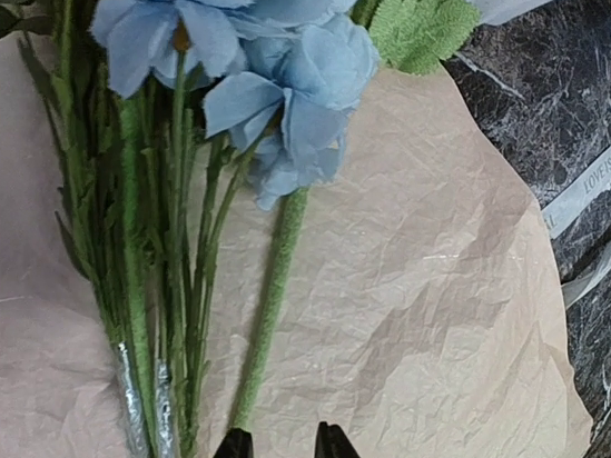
Estimate the real-world distance between the spot at pixel (x=534, y=307) and the spot at pixel (x=570, y=41). Report lengths in centimeters.
~19.8 centimetres
Estimate the real-world distance between the spot at pixel (x=352, y=411) and the spot at pixel (x=116, y=156). Report lengths in centimeters.
~15.2 centimetres
Estimate the real-world distance between the spot at pixel (x=147, y=354) and the spot at pixel (x=520, y=457). Report lengths in centimeters.
~25.1 centimetres
Need depth of the spot at pixel (x=440, y=285) from the camera. Report lengths in centimeters.
~17.9 centimetres
Depth to the spot at pixel (x=570, y=41), please. Report lengths in centimeters.
~21.8 centimetres
